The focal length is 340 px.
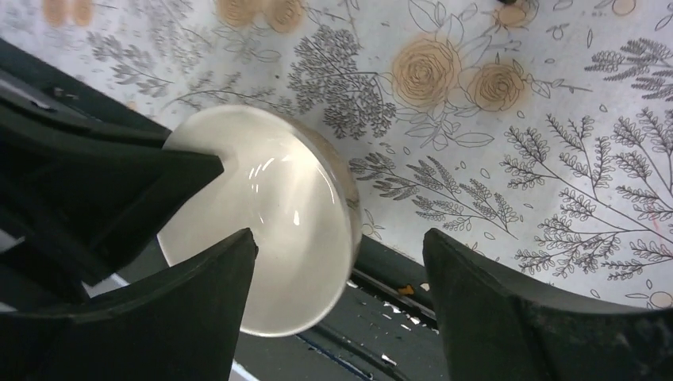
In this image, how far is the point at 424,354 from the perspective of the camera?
22.6cm

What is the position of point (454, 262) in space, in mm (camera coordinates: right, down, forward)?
(37, 22, 110)

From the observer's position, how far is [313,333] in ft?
0.842

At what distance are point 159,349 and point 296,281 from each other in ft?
0.408

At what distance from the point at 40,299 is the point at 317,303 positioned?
0.112 metres

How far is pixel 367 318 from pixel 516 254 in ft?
0.346

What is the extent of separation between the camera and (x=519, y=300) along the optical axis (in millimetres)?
72

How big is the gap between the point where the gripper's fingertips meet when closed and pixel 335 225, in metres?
0.042

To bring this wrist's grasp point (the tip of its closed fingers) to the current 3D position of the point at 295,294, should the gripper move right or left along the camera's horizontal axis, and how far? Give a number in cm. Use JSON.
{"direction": "left", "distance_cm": 2.3}

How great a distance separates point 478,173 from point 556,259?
6.4 cm

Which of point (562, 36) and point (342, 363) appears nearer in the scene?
point (562, 36)

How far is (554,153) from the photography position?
184mm

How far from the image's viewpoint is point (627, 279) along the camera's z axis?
0.178 m

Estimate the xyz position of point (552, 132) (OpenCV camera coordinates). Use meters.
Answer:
(0.114, -0.033, 0.183)

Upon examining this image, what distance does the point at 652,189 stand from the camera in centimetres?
16.9

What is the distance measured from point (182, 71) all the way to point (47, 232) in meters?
0.184

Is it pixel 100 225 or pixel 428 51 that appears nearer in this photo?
pixel 100 225

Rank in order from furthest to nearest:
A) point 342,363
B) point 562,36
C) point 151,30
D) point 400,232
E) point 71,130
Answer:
point 151,30 → point 342,363 → point 400,232 → point 562,36 → point 71,130

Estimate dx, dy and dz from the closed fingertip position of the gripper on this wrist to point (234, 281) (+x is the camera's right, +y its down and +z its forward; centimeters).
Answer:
(-3.7, 1.3, -2.7)

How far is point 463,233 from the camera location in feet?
0.681

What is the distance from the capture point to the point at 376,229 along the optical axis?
0.228 meters

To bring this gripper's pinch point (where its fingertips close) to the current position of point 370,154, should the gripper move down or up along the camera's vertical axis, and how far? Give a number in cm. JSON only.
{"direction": "up", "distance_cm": 4.4}

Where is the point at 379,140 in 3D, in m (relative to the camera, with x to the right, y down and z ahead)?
(0.025, -0.034, 0.220)

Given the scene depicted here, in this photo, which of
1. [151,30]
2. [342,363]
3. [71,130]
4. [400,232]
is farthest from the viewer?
[151,30]

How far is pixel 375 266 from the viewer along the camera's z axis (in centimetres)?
23.9

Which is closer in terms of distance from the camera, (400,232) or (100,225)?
(100,225)
